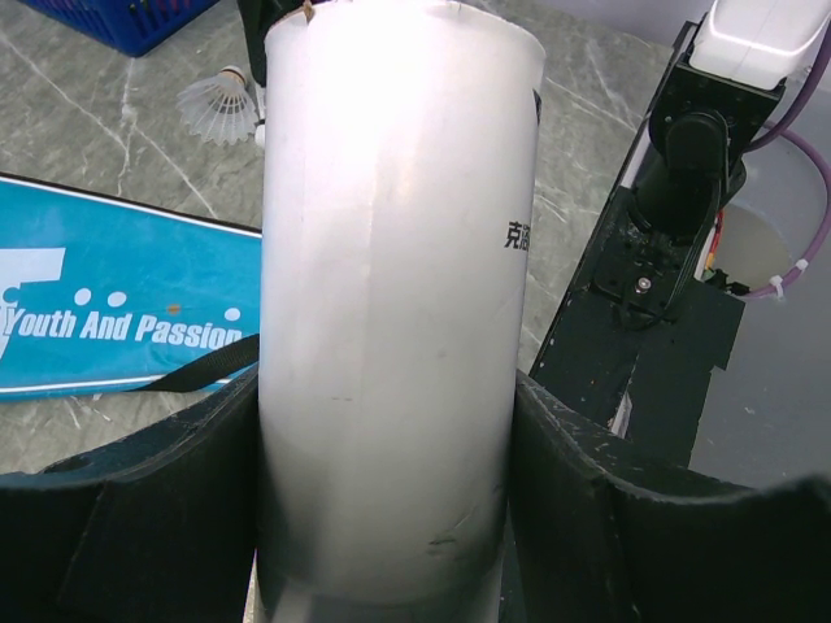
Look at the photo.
Question: If the camera fired its flash, would the white cylindrical tube catch less of that light than the shuttlecock?
a. yes
b. no
Answer: b

Question: If a robot that mixes up left and right were told to grab the one on the left in this view, which of the shuttlecock or the white cylindrical tube would it grab?
a. the shuttlecock
b. the white cylindrical tube
Answer: b

Question: Suppose the lens faces north horizontally: is the shuttlecock more to the east or west of the image centre?
a. east
b. west
Answer: b

